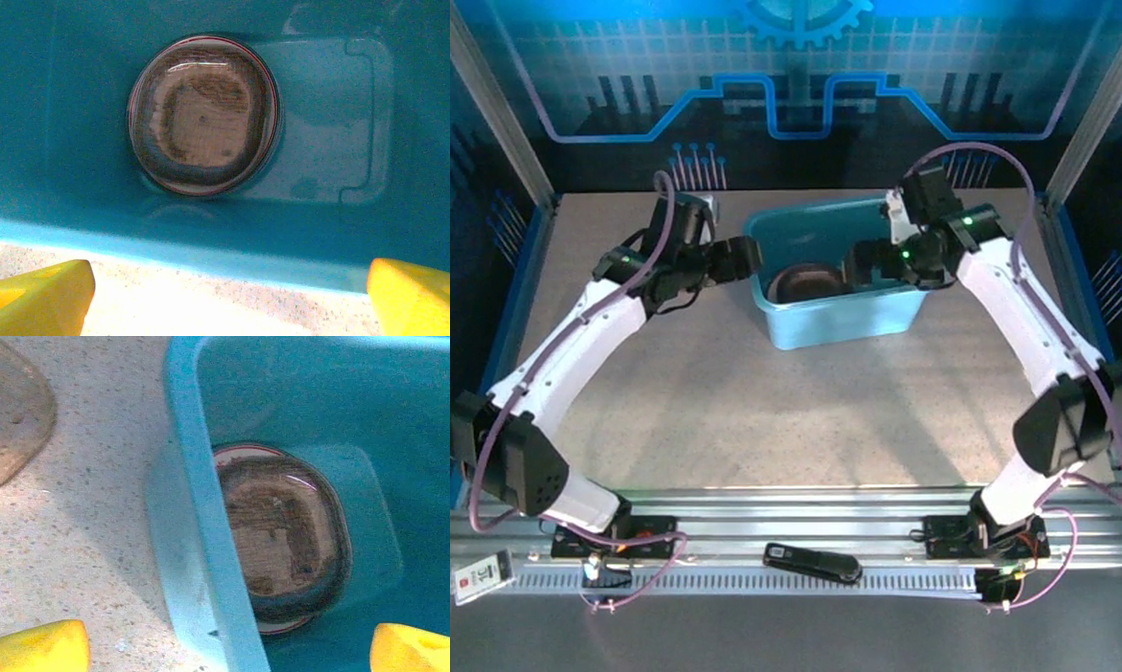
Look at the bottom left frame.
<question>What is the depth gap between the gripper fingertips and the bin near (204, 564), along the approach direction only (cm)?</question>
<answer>6.5 cm</answer>
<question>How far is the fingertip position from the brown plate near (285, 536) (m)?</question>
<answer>0.257 m</answer>
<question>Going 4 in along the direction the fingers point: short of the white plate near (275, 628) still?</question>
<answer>yes</answer>
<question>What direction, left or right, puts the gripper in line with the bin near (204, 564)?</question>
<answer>left</answer>
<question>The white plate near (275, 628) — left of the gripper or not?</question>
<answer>no</answer>
